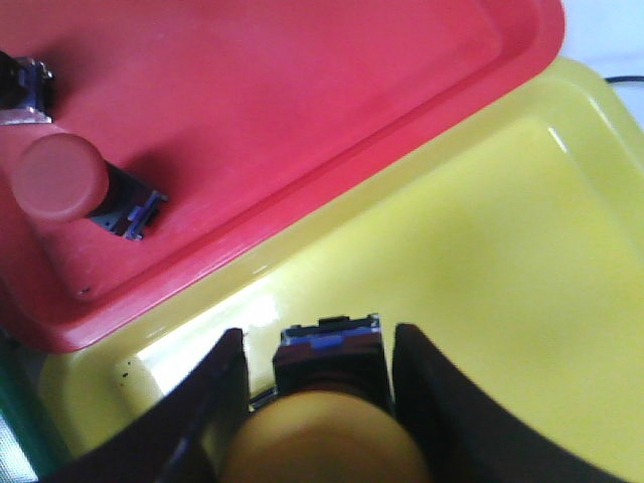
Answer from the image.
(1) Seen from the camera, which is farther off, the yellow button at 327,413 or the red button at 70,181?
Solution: The red button lies farther out.
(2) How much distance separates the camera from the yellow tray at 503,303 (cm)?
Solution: Somewhere near 27.1 cm.
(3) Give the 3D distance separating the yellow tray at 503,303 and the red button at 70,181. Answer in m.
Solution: About 0.221 m.
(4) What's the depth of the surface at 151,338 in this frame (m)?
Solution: 0.270 m.
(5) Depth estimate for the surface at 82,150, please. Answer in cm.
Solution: Roughly 21.1 cm from the viewpoint.
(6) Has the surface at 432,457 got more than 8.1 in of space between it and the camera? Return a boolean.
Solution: False
